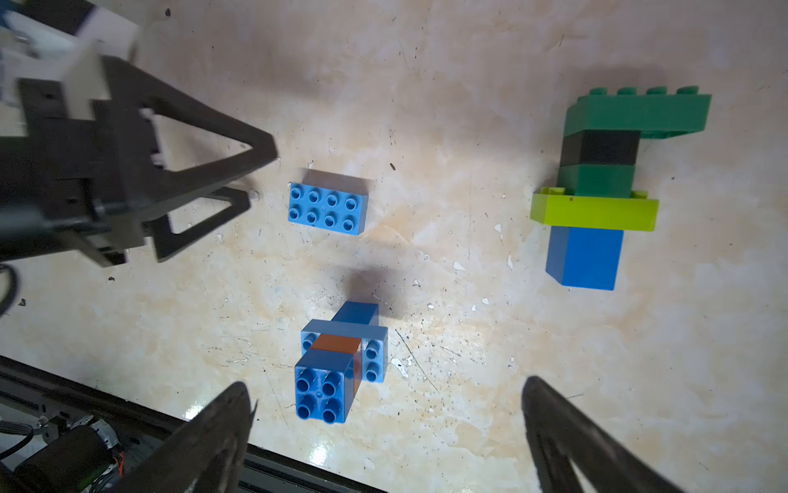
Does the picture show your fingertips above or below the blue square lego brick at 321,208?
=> Below.
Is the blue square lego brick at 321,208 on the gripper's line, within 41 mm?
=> No.
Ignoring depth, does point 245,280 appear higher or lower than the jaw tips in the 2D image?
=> Higher.
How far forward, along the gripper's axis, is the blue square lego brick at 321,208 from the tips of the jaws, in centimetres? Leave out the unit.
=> 15.2
